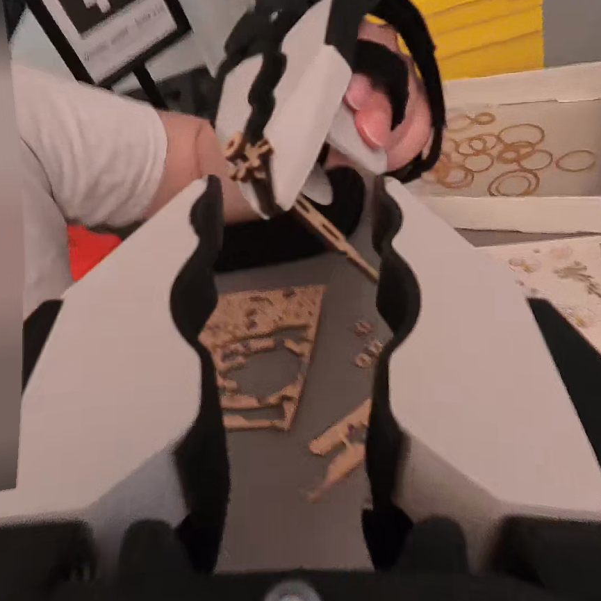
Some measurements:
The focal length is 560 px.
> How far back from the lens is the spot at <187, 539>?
33.9 cm.
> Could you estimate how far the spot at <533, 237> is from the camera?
41.2 cm.
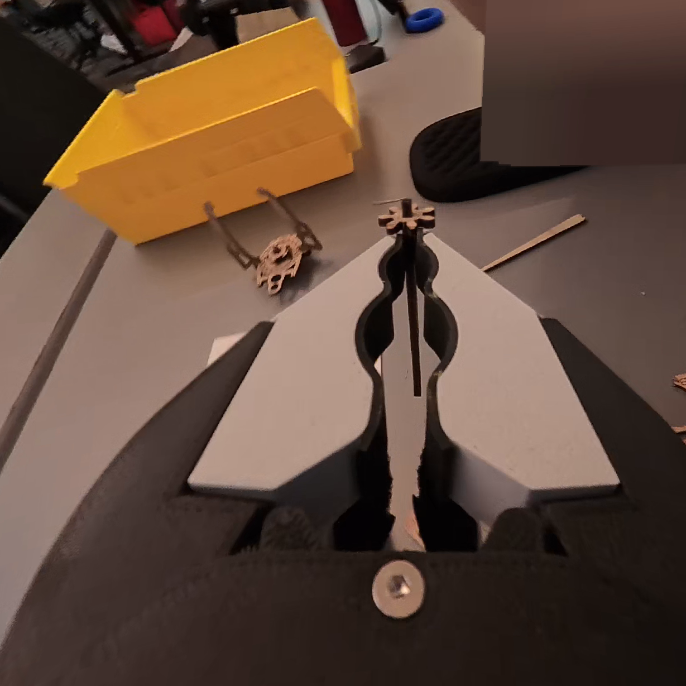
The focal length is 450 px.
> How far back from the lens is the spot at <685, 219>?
27.8 cm.
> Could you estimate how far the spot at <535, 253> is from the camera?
31.5 cm.
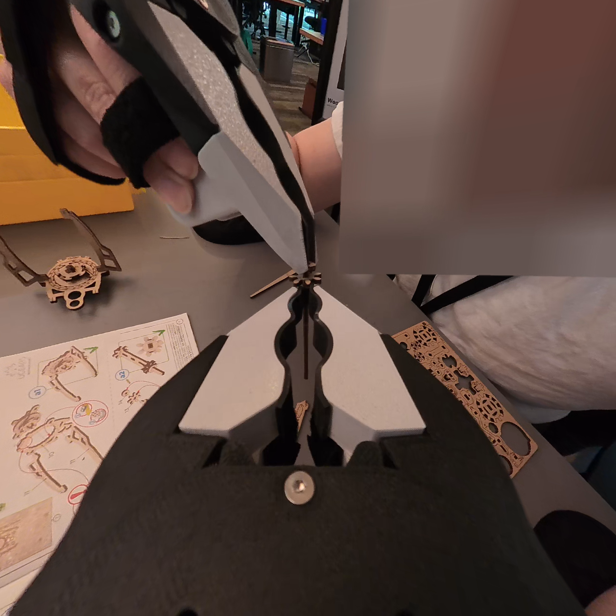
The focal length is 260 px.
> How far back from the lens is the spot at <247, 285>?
31.2 cm.
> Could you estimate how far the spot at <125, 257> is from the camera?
29.8 cm.
